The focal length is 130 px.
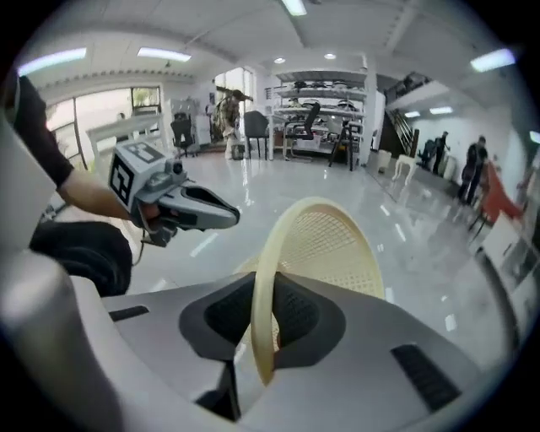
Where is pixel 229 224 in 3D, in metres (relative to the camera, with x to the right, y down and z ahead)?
(-0.050, 0.018, 0.160)

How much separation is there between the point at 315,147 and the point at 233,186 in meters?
2.413

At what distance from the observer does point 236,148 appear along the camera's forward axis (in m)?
2.234

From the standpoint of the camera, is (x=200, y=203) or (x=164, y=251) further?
(x=164, y=251)

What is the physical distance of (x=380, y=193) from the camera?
103.9 centimetres

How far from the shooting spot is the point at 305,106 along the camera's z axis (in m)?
2.145

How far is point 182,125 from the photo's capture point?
2370 millimetres

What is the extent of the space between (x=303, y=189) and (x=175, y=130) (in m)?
3.349

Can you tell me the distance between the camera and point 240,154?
7.493 ft

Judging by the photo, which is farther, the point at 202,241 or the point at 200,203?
the point at 202,241

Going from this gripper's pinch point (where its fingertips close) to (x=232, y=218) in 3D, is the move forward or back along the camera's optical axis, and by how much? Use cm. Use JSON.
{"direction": "forward", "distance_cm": 5.1}

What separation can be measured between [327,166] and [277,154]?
47.66 inches

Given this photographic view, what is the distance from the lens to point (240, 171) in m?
1.523

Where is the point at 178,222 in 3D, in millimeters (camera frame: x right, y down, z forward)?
(-119, 15, 150)

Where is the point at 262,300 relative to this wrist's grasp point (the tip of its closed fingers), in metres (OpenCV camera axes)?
(0.004, 0.005, -0.035)

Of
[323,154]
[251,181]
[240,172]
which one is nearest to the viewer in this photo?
[251,181]

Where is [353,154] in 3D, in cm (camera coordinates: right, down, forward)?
(161.9, -105.9, 200.2)

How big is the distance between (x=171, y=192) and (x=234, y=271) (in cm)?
36.2

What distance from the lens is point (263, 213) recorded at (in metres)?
0.737

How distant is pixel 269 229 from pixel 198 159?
9.511 feet

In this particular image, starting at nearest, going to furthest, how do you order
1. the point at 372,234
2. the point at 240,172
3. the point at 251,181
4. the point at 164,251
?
the point at 164,251
the point at 372,234
the point at 251,181
the point at 240,172

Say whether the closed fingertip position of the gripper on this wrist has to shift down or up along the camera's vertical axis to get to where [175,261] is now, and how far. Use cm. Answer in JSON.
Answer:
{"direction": "down", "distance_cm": 15.2}

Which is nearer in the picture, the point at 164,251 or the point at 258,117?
the point at 164,251

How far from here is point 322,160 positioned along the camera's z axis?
2318mm

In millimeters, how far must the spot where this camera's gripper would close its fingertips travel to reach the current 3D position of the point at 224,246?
455

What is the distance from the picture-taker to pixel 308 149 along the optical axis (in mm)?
2538

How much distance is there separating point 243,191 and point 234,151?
5.360 ft
